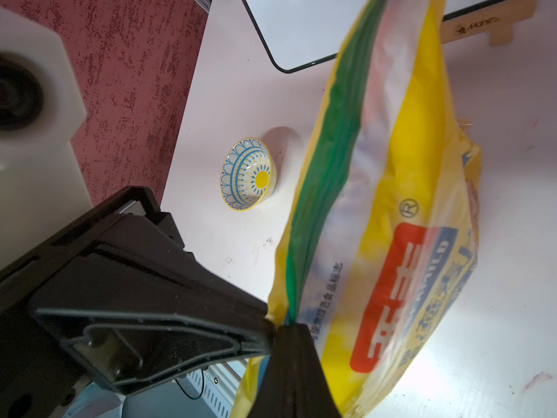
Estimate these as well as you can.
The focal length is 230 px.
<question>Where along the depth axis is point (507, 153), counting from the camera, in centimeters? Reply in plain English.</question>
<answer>Along the camera's viewing axis, point (507, 153) is 23.7 centimeters out.</answer>
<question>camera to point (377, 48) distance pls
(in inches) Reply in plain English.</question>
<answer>Relative to the camera, point (377, 48) sits at a depth of 2.8 inches.</answer>
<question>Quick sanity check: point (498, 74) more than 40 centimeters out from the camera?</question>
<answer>no</answer>
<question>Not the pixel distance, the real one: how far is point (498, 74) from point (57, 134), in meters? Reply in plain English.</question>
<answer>A straight line from point (498, 74) to point (57, 134) would be 0.384 meters long.</answer>
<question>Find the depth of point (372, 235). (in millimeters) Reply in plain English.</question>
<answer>Measured from the camera, point (372, 235) is 85 millimeters away.</answer>
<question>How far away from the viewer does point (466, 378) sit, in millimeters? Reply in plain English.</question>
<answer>Point (466, 378) appears at a camera distance of 238 millimeters.</answer>
